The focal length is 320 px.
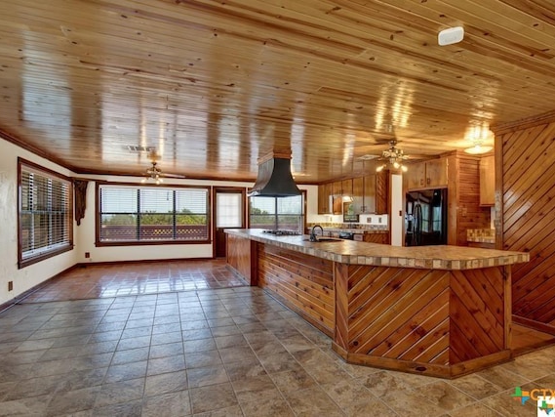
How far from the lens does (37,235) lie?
5600mm

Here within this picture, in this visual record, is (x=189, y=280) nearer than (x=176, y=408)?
No

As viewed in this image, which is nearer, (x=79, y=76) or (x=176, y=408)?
(x=176, y=408)

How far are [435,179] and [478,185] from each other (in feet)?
2.11

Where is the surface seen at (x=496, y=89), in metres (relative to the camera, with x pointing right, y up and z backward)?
(1.85, 1.00, -2.67)

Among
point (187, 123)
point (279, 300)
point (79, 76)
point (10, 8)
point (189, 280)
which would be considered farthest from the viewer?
point (189, 280)

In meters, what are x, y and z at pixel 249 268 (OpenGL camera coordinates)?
(-0.50, -1.06, -5.79)

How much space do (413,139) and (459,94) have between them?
5.33 feet

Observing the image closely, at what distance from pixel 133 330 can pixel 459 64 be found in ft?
12.7

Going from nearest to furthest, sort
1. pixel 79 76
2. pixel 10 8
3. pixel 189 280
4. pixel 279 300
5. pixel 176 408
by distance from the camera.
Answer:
pixel 10 8 < pixel 176 408 < pixel 79 76 < pixel 279 300 < pixel 189 280

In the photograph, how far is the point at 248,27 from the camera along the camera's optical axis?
73.2 inches

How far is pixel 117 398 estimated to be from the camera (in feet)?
7.34

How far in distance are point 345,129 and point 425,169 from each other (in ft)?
8.08

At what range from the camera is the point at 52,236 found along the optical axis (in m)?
6.34

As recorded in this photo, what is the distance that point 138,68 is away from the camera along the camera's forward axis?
93.9 inches

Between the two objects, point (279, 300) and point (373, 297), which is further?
point (279, 300)

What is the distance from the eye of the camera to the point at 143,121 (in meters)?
3.68

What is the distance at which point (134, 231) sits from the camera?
8.28 metres

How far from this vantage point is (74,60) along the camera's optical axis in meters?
2.27

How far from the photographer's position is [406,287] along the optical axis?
102 inches

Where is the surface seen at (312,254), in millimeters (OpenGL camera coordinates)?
(356, -460, -3246)

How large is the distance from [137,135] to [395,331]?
3.79 metres

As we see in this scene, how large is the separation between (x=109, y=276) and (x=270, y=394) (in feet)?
17.4
